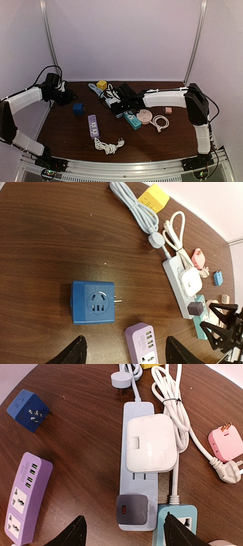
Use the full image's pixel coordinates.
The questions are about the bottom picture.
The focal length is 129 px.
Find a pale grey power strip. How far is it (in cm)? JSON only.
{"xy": [138, 482], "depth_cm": 14.5}
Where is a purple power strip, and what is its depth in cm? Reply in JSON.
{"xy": [25, 504], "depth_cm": 14.4}
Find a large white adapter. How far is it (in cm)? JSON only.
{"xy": [150, 444], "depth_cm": 13.3}
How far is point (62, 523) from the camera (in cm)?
16.1
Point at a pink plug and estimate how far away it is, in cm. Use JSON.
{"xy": [227, 444], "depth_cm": 15.9}
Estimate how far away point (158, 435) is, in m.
0.132
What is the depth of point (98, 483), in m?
0.177
